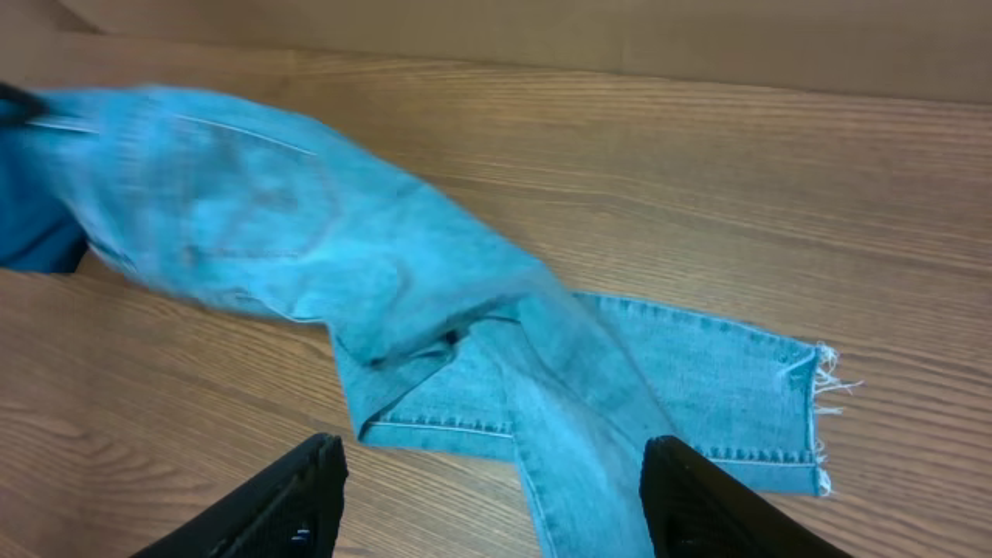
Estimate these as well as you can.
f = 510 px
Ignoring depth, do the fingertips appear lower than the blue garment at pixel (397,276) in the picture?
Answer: Yes.
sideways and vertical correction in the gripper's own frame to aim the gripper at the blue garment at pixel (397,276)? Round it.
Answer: Aligning the claw with the blue garment at pixel (397,276) in the end effector's frame takes 0.09 m left and 0.12 m down.
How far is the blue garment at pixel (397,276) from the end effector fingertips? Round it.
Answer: The blue garment at pixel (397,276) is located 0.38 m from the end effector's fingertips.
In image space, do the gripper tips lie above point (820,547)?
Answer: Yes.
